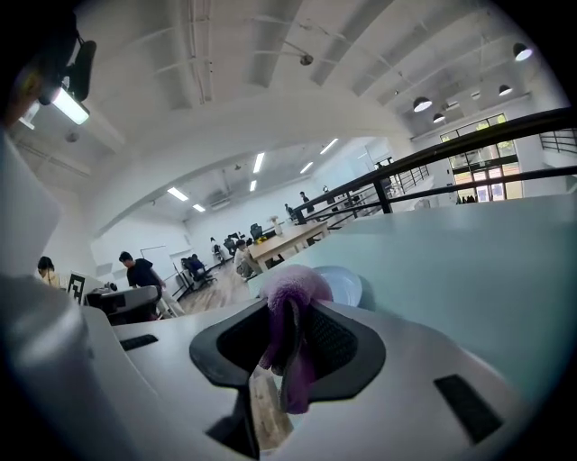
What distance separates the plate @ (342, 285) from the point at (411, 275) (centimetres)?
roughly 16.6 cm

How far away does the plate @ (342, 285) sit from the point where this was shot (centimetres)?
roughly 31.9 cm

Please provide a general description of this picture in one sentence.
The picture is a wide-angle view from a gripper holding a cloth above a plate on a table, with several people, desks, railings and ceiling lights visible in a large white indoor space.

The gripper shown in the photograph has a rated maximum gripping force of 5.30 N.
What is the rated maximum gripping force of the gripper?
The rated maximum gripping force of the gripper is 5.30 N.

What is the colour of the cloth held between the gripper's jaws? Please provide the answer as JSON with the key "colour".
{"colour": "purple"}

